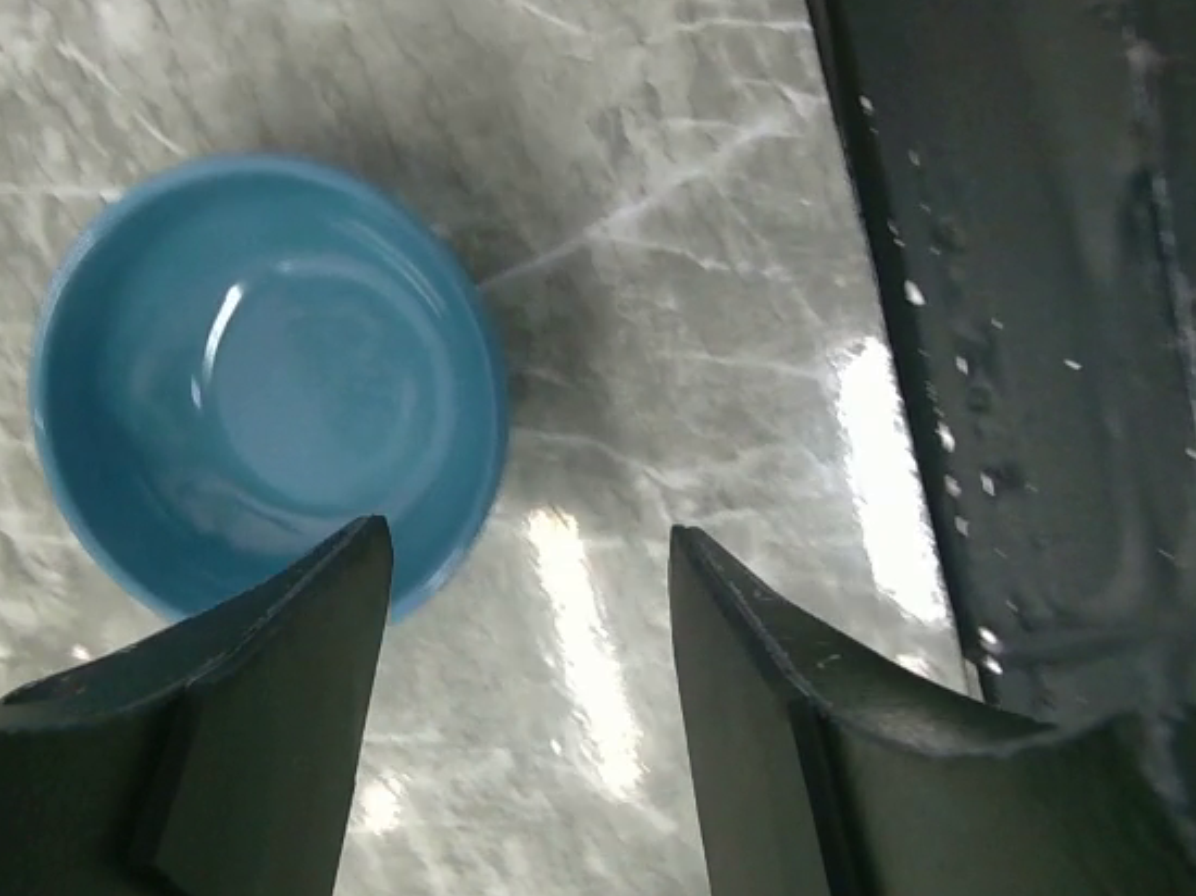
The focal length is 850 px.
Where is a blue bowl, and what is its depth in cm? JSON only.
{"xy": [262, 403], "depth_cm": 23.6}
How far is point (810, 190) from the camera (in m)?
0.22
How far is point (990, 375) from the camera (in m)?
0.22
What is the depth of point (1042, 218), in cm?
21.1
